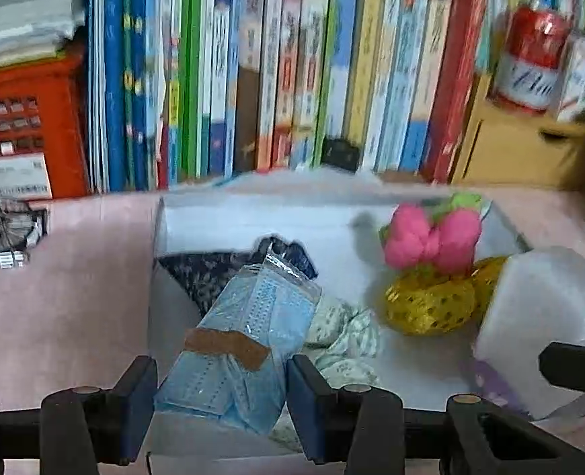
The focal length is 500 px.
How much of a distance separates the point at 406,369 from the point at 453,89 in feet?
0.958

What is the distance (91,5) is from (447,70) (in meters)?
0.335

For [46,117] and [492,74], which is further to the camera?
[492,74]

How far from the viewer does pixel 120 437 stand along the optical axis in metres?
0.093

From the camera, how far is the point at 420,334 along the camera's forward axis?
0.332 meters

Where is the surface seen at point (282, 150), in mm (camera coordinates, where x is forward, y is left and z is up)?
(499, 9, 87)

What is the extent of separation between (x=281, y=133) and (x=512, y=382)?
1.102 feet

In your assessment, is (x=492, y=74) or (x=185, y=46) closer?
(x=185, y=46)

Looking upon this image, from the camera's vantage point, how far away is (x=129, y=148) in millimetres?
430

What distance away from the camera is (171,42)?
381 mm

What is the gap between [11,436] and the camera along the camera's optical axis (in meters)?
0.080

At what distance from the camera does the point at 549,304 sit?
203 millimetres

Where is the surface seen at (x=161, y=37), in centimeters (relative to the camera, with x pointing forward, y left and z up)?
(37.0, 10.1, 16.2)

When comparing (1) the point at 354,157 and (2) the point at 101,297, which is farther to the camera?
(1) the point at 354,157

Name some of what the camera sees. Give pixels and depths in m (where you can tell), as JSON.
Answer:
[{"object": "mask pack", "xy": [239, 344]}, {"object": "crowded tray", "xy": [228, 468], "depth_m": 0.222}]

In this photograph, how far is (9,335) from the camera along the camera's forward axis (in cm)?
29.1

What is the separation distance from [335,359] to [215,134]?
281 mm

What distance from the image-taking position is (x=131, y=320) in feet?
1.048
